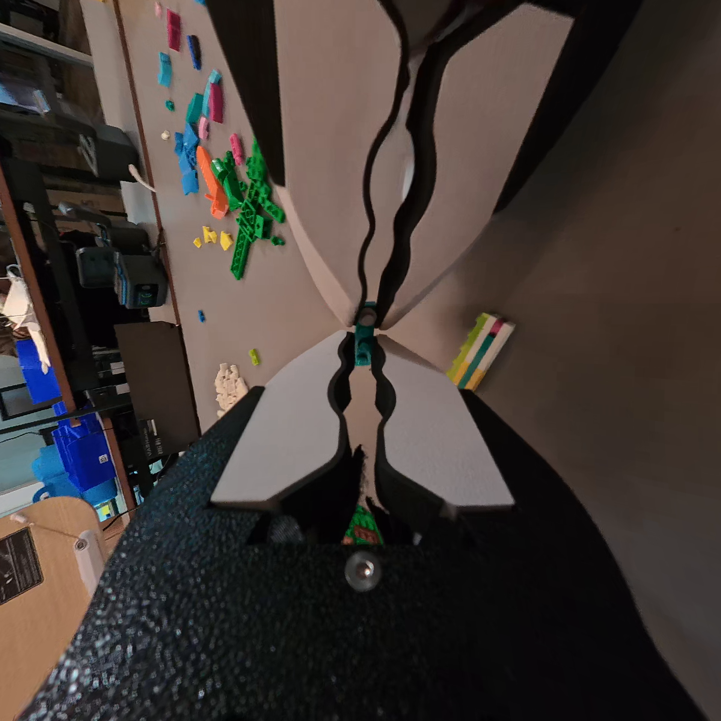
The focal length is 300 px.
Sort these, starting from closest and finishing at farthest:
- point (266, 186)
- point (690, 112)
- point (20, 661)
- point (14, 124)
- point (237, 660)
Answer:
point (237, 660) → point (690, 112) → point (266, 186) → point (20, 661) → point (14, 124)

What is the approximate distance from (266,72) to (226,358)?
334 millimetres

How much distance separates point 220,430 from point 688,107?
161 mm

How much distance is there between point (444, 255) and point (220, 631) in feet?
0.334

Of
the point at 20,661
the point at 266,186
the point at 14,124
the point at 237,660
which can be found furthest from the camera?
the point at 14,124

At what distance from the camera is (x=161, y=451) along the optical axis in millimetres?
573

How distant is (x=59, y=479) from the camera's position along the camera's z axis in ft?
5.229

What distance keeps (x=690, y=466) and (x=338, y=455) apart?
0.124 m

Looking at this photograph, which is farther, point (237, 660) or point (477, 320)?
point (477, 320)

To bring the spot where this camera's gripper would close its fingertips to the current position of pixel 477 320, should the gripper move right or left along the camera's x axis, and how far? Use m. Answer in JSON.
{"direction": "right", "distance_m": 0.053}

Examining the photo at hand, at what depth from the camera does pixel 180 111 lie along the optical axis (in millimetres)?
306

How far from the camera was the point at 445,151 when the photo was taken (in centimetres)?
7.8

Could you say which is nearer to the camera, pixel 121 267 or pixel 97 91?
pixel 121 267

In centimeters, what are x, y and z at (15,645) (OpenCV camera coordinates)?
(-37.8, 31.3, 33.2)

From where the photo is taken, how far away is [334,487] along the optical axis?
0.233 ft

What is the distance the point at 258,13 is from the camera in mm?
58

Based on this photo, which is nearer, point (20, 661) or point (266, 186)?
point (266, 186)

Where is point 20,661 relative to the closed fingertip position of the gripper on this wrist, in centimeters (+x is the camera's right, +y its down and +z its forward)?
(-37.0, 33.7, 18.5)

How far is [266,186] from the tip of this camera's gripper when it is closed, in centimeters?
16.8

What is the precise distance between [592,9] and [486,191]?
1.46 inches

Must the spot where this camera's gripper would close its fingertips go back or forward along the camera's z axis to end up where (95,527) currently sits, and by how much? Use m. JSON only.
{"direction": "forward", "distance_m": 0.249}

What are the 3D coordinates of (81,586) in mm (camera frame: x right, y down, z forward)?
(-339, 274, 367)

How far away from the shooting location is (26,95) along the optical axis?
2.704 m

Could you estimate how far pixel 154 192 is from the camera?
0.420 meters

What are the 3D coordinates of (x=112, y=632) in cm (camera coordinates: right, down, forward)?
(-3.7, 4.1, 4.5)

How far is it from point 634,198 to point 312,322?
18.6 centimetres

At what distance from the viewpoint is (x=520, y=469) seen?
0.232ft
